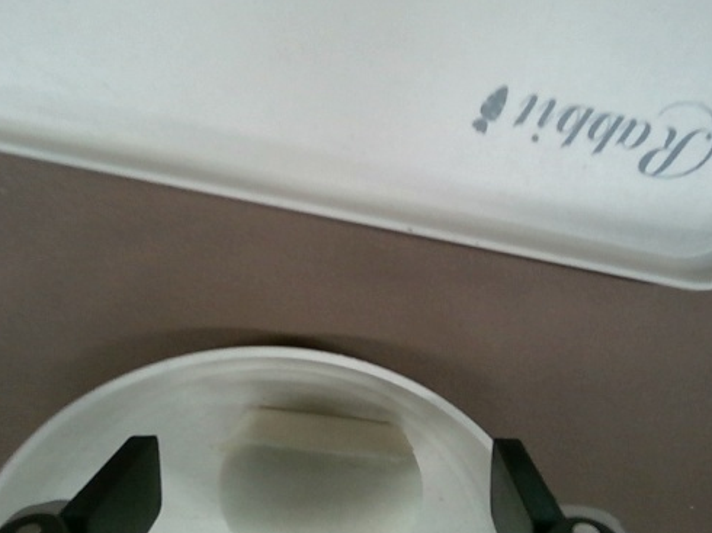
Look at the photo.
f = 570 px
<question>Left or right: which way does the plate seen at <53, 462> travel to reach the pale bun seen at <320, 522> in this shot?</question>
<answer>right</answer>
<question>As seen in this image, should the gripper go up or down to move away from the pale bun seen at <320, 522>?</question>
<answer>up</answer>
